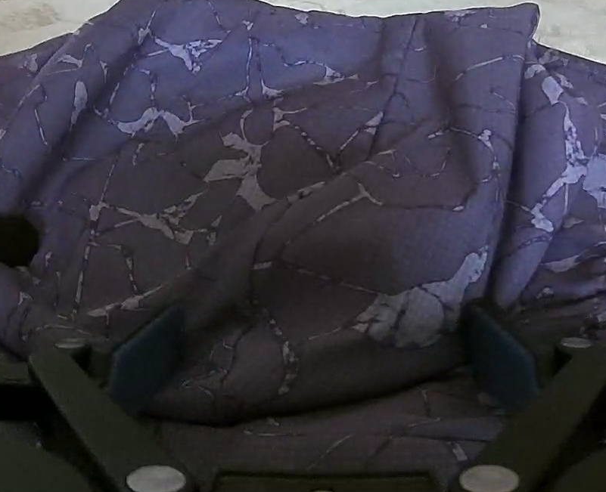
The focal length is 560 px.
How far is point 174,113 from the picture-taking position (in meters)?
0.225

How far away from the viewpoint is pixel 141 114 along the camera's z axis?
22.4 centimetres

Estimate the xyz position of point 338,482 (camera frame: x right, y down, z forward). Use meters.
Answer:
(0.004, 0.027, 0.061)

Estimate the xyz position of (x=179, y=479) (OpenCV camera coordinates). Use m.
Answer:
(-0.014, 0.027, 0.061)

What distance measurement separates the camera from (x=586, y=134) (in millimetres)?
168

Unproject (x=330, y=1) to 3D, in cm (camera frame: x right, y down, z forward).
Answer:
(1.7, -16.4, 35.5)

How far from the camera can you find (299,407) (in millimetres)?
126

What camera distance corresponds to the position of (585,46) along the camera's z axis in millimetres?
269

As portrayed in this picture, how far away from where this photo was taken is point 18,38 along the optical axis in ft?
1.136

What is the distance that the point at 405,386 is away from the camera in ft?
0.422

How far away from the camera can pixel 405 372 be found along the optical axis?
0.420ft

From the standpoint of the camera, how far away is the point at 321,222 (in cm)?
15.3
